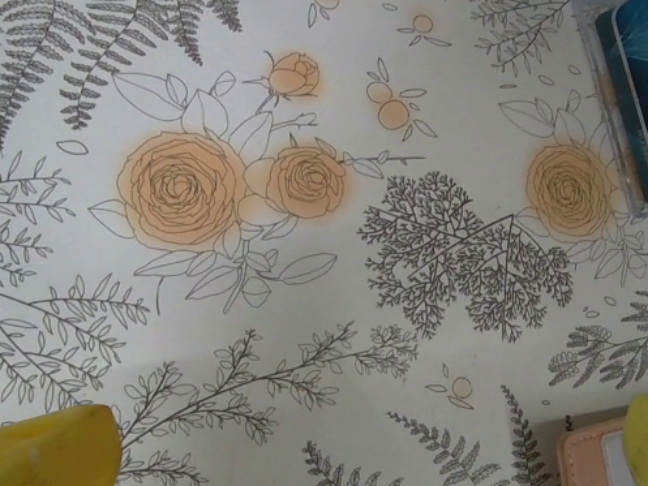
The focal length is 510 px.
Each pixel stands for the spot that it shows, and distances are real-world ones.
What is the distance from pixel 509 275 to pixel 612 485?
8.1cm

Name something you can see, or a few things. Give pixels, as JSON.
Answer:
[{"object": "clear rack", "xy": [596, 17]}]

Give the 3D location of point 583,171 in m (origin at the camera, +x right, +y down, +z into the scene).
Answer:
(0.106, -0.029, 0.200)

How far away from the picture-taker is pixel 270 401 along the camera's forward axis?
0.163 metres

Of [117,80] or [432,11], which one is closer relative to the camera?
[117,80]

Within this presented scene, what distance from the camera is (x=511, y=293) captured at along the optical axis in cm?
18.5

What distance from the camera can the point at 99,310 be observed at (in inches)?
6.27

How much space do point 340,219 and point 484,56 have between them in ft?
0.304

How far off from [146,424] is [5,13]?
139 mm

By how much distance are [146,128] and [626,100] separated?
18.9 centimetres

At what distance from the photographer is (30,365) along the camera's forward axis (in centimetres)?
15.3

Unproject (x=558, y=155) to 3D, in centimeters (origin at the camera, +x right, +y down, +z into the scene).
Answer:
(9.5, -3.6, 20.0)

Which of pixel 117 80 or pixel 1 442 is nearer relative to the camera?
pixel 1 442

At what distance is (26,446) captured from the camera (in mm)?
78

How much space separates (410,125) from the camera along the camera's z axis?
0.190 m

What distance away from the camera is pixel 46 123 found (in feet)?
0.546

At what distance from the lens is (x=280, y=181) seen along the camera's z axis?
177 millimetres

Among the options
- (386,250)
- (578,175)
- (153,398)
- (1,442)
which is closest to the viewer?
(1,442)
